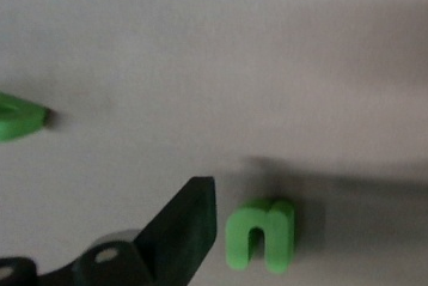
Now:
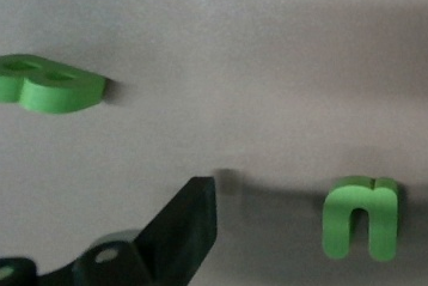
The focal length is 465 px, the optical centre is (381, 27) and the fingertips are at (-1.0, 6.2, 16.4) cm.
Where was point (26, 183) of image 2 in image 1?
out of view
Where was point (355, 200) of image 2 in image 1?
[252, 221]
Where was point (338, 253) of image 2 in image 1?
[239, 265]
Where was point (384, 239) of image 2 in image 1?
[277, 255]
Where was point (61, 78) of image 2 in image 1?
[4, 110]
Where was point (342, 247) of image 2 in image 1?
[242, 261]
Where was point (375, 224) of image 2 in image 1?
[270, 242]
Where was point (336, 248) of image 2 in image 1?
[237, 261]
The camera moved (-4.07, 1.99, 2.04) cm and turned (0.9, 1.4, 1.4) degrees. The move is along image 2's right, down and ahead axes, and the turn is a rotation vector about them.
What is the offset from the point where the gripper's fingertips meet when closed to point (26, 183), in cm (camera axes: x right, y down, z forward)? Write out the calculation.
Match in image 1: out of view, so can't triangulate
Depth by eye ≈ 15.7 cm
Right of the camera = (x - centre x) * depth / focal length = (26 - 381) * 15.7 / 465 = -12.0 cm
Down from the camera = (y - centre y) * depth / focal length = (183 - 27) * 15.7 / 465 = 5.3 cm
Offset = (right, down, depth) - fingertips = (-12.0, 5.3, 15.7) - (-1.0, 6.2, 16.4) = (-11.0, -0.9, -0.7) cm
Between the fingers? no
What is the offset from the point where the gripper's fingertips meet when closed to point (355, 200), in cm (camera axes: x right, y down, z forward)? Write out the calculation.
Match in image 1: (252, 221)
Lens distortion: small
Without the rotation = (252, 221) rotated by (-0.9, -1.4, -1.4) degrees = (244, 234)
Parallax in x = 244 - 355 = -111 px
Pixels from centre = 244 - 381 = -137 px
Depth = (focal length * move right - pixels from centre * move ahead) / parallax = (465 * (-4.07) - (-137) * 2.04) / (-111) = (-1892.55 - (-279.48)) / (-111) = -1613.07 / (-111) = 14.5 cm
Right of the camera = (x - centre x) * depth / focal length = (355 - 381) * 14.5 / 465 = -0.8 cm
Down from the camera = (y - centre y) * depth / focal length = (200 - 27) * 14.5 / 465 = 5.4 cm
Offset = (right, down, depth) - fingertips = (-0.8, 5.4, 14.5) - (-1.0, 6.2, 16.4) = (0.2, -0.8, -1.9) cm
Between the fingers? yes
